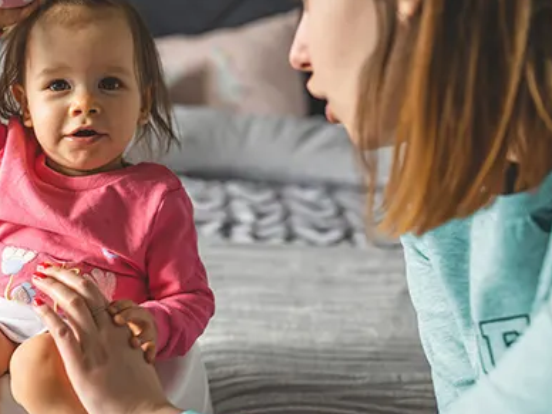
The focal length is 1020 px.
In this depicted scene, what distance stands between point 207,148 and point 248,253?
459 millimetres

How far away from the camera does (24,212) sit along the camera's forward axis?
113cm

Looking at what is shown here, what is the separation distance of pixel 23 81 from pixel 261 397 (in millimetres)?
514

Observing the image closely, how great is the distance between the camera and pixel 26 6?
43.2 inches

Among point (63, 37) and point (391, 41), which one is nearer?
point (391, 41)

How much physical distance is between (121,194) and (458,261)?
42cm

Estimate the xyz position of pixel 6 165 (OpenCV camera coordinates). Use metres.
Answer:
(-0.31, -0.05, 1.15)

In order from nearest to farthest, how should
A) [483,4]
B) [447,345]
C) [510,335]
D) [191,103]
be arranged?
1. [483,4]
2. [510,335]
3. [447,345]
4. [191,103]

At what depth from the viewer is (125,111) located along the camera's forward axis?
112 cm

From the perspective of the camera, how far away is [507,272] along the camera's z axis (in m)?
0.76

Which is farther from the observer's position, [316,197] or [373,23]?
[316,197]

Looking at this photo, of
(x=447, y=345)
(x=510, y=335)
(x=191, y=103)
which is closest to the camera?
(x=510, y=335)

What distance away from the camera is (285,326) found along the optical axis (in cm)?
162

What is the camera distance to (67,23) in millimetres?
1088

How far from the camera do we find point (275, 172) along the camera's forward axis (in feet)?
7.73

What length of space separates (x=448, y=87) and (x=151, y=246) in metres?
0.56

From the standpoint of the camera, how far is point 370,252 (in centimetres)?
201

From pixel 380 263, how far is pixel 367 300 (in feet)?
0.65

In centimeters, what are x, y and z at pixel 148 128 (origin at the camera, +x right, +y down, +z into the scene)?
(-16, -10, 125)

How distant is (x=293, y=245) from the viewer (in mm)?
2025

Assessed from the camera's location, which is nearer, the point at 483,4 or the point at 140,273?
the point at 483,4

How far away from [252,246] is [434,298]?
3.38ft

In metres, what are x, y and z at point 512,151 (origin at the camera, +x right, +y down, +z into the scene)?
(0.16, -0.04, 0.71)
